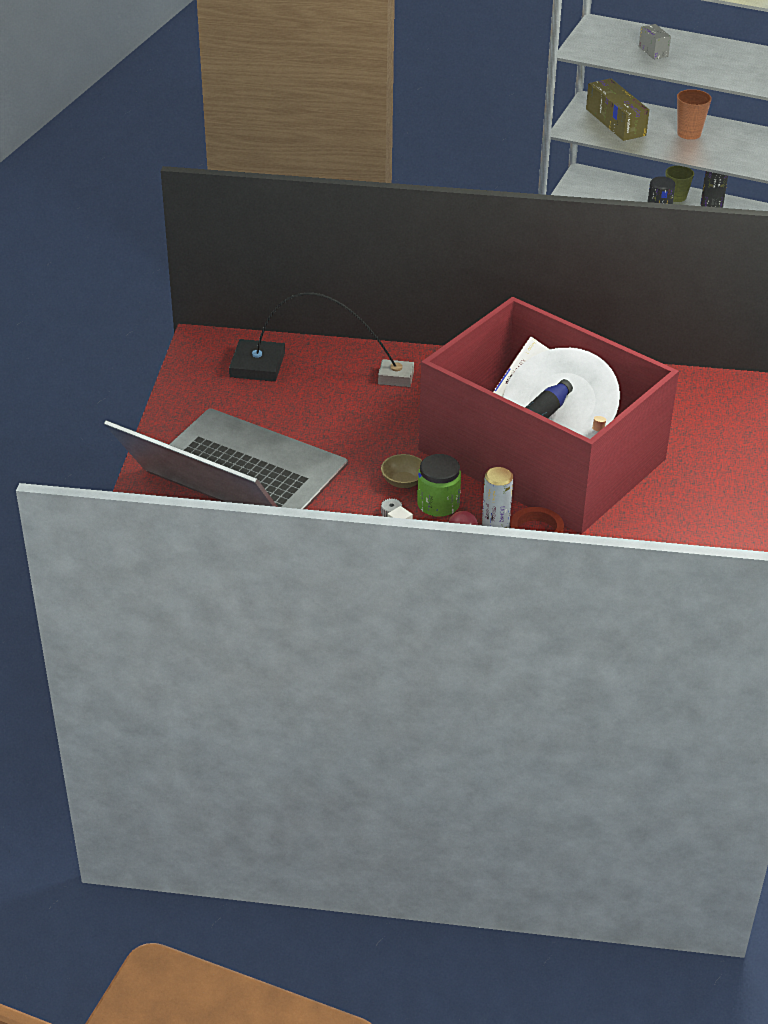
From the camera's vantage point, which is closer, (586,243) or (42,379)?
(586,243)

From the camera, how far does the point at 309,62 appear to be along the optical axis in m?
4.516

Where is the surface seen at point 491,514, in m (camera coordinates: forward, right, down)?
(3.234, 0.203, 0.005)

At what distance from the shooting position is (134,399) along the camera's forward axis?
184.08 inches

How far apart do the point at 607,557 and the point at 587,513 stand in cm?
55.8

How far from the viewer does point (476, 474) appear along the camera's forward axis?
133.47 inches

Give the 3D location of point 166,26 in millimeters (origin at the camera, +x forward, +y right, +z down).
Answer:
(6455, -821, -1834)

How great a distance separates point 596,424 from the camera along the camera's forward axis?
128.54 inches

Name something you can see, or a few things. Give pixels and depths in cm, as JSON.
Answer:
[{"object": "jar", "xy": [439, 485], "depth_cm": 325.8}, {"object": "laptop", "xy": [242, 451], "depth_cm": 344.1}]

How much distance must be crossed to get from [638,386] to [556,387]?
0.189 meters

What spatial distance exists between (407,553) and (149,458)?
2.467 ft

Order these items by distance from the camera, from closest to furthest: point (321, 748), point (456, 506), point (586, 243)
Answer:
point (321, 748)
point (456, 506)
point (586, 243)

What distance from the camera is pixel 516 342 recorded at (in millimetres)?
3547

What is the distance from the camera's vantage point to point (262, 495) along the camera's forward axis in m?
3.152

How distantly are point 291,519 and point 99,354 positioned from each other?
224.3 cm

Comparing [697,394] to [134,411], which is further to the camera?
[134,411]

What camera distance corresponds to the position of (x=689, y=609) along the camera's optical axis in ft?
9.038

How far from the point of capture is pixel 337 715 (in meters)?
3.026
